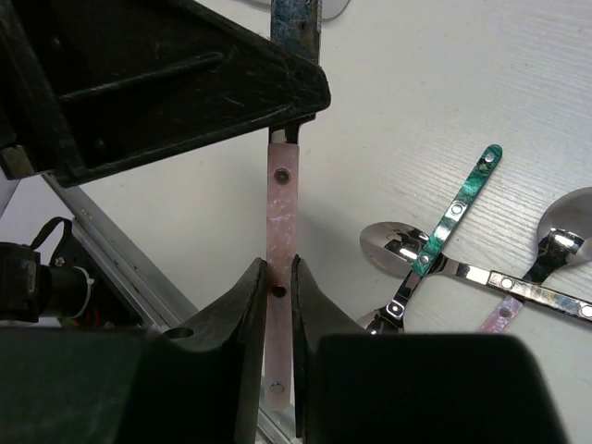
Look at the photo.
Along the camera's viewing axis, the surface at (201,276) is 39.7 cm out.
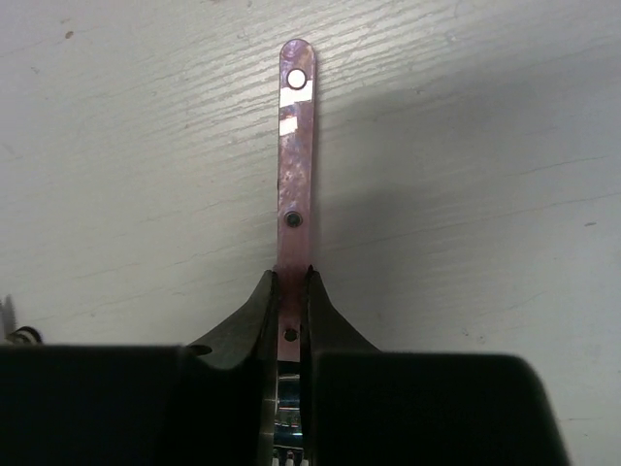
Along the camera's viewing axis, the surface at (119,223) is 15.4 cm out.
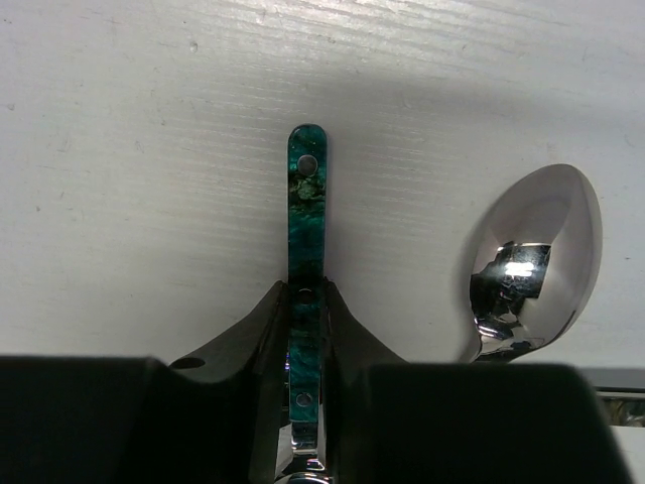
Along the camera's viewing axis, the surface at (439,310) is 15.0 cm out.
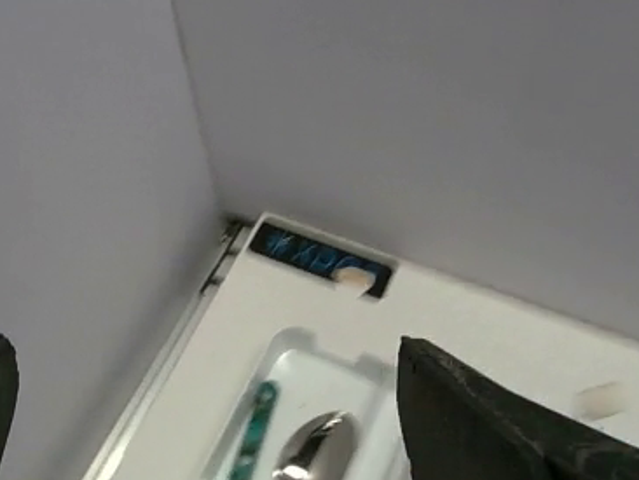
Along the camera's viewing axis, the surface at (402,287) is 51.0 cm out.
